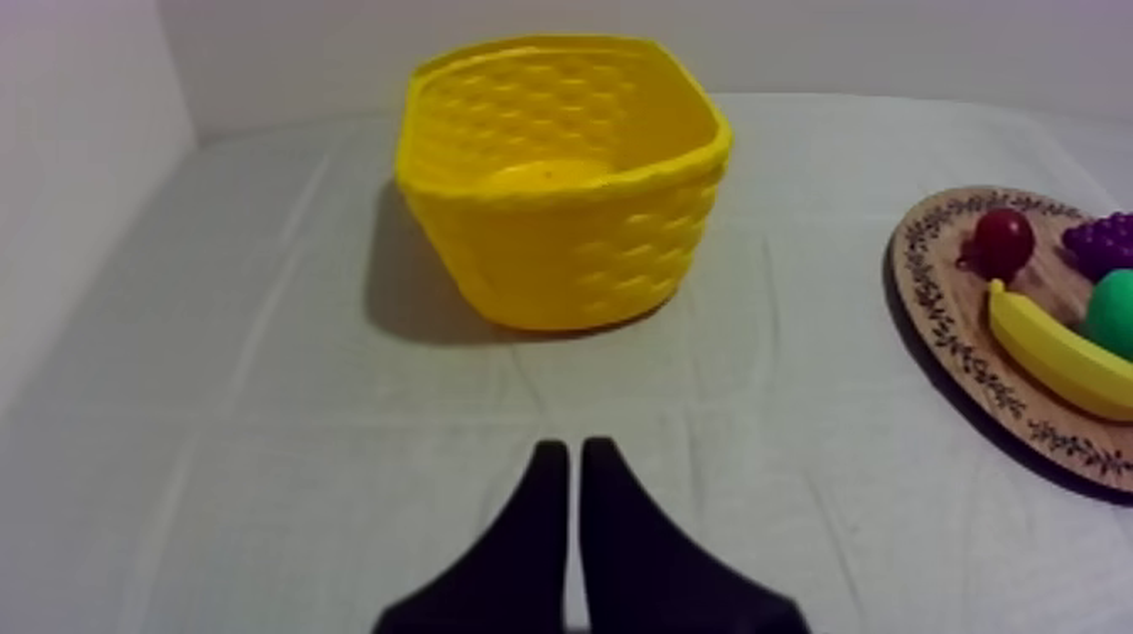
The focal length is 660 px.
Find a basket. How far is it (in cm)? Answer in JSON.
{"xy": [563, 145], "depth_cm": 53.5}
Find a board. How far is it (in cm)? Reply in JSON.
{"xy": [1083, 444], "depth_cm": 29.2}
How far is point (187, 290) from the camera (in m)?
0.461
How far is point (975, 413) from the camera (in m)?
0.331
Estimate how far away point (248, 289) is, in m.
0.458
